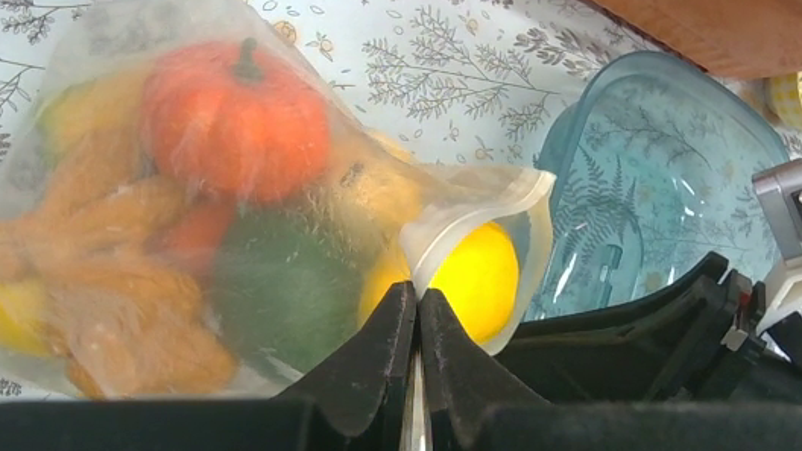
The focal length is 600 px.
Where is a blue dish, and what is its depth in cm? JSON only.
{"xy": [655, 155], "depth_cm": 53.0}
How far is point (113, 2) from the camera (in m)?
0.33
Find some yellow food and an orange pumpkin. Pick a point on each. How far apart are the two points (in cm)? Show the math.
Yellow food: at (3, 313), depth: about 25.1 cm
Orange pumpkin: at (233, 123), depth: about 25.0 cm
Gap across the image: about 12.8 cm
Depth gap = 25.1 - 25.0 = 0.1 cm
Distance = sqrt(gap across the image^2 + depth gap^2) = sqrt(12.8^2 + 0.1^2) = 12.8 cm
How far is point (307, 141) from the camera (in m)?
0.26
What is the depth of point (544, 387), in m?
0.30
